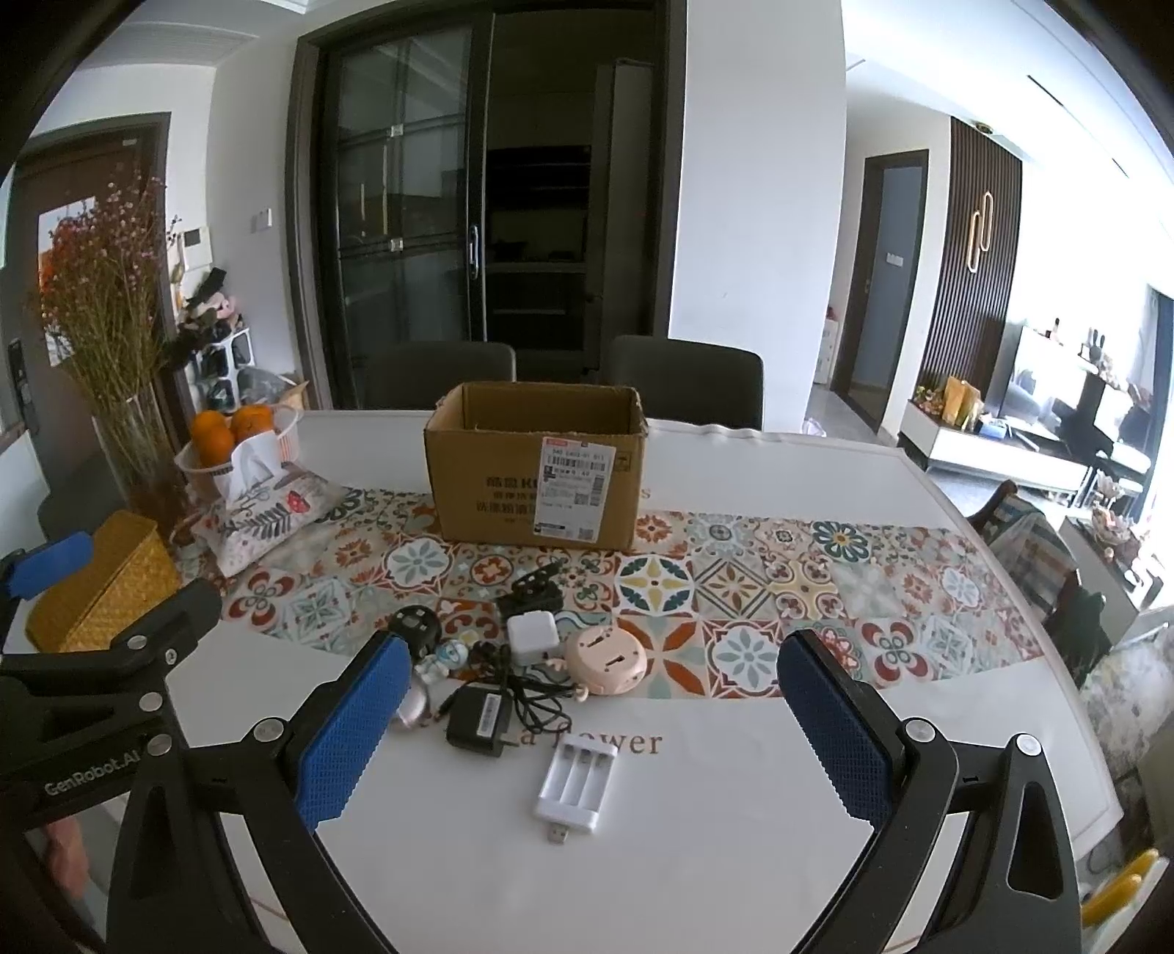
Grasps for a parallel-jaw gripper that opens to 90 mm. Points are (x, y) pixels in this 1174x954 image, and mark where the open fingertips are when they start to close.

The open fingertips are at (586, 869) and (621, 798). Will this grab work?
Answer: No

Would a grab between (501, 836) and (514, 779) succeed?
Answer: No

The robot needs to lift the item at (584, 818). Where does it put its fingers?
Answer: [[517, 784], [614, 835]]

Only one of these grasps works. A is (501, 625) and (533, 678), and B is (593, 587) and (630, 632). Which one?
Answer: A

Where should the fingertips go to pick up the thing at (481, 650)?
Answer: [[531, 675], [572, 738]]

